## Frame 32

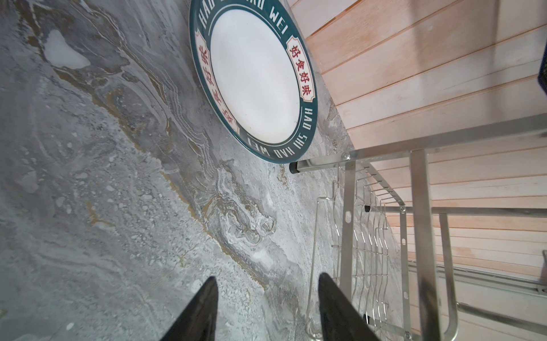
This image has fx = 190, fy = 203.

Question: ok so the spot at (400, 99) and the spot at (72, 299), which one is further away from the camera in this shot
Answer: the spot at (400, 99)

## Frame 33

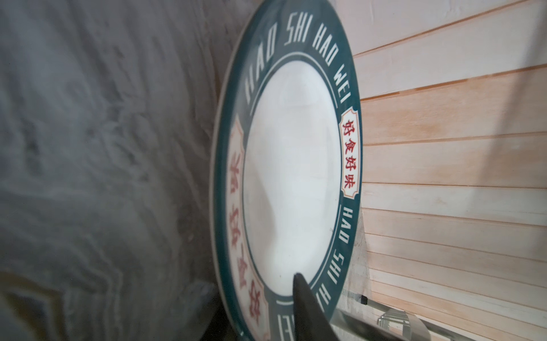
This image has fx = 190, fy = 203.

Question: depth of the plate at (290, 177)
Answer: 121 millimeters

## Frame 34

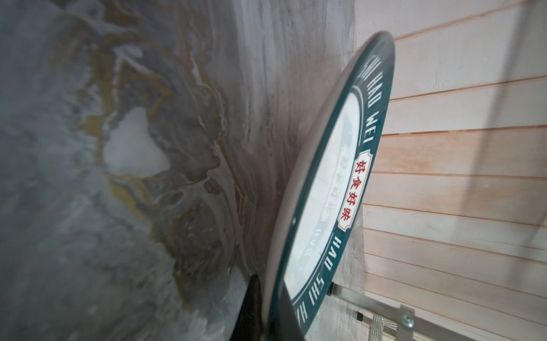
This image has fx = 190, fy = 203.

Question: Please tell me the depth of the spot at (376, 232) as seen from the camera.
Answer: 396 millimeters

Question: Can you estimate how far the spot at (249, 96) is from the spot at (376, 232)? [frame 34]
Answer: 405 millimeters

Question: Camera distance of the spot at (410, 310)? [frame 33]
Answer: 535 millimeters

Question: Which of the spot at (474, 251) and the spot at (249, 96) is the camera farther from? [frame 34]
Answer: the spot at (474, 251)

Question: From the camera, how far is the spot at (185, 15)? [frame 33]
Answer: 67 millimeters

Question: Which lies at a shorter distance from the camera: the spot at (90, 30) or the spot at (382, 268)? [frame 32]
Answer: the spot at (90, 30)

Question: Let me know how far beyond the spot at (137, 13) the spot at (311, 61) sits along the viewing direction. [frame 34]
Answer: 97 millimeters

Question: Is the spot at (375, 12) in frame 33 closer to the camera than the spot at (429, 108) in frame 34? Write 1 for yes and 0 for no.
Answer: 1

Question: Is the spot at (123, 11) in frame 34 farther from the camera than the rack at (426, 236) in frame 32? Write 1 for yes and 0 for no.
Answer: 0

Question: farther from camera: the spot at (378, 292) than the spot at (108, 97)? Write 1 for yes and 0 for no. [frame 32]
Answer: 1

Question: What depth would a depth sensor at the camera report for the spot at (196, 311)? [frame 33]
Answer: 77 millimeters

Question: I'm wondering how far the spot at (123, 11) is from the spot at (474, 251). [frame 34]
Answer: 496 millimeters

